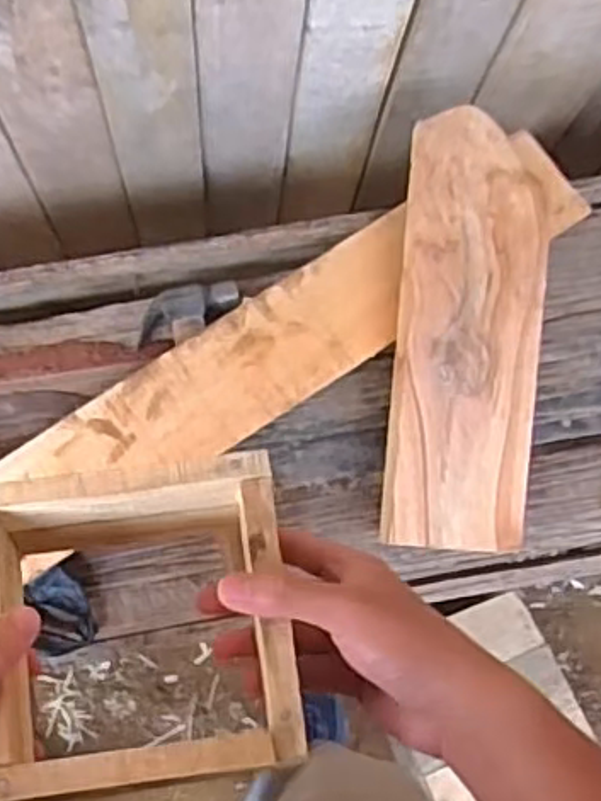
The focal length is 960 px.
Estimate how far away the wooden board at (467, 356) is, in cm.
79.4
